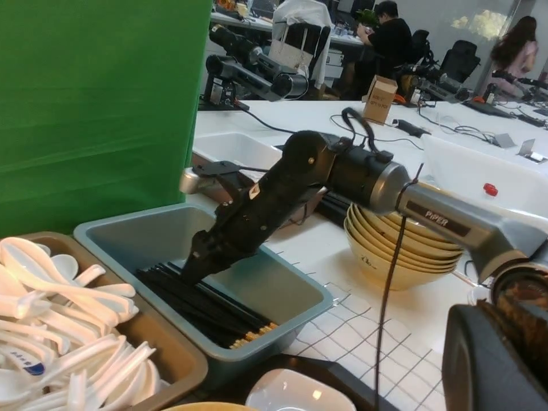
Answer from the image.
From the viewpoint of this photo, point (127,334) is 58.3 centimeters away.
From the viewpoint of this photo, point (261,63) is 160.1 centimeters away.
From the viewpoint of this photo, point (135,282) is 61.8 centimeters away.
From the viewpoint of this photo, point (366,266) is 91.8 centimeters away.
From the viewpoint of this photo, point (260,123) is 171.9 centimeters away.
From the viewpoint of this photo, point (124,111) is 67.8 centimeters away.
